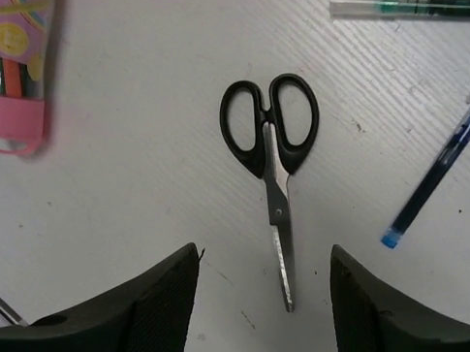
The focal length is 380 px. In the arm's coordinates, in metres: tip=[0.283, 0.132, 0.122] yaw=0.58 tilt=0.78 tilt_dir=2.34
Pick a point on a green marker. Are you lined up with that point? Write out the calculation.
Green marker: pixel (388, 3)
Spot straight below the gripper: (300, 216)
Error right in the image ~ 0.051 m
Error up in the image ~ 0.129 m
Image right, in the arm's axes = (cos(yaw), sin(yaw)) = (cos(0.58), sin(0.58)) = (0.836, 0.548)
Image up, in the arm's axes = (-sin(yaw), cos(yaw)) = (-0.548, 0.836)
Move = error right * image right + error up * image up = 0.051 * (0.836, 0.548) + 0.129 * (-0.548, 0.836) = (-0.028, 0.136) m
Goal = tip + move = (0.283, 0.132) + (-0.028, 0.136) = (0.255, 0.268) m
Length of the move = sqrt((-0.028)**2 + 0.136**2) = 0.139 m
Lined up (within 0.02 m)? 0.139 >= 0.02, so no
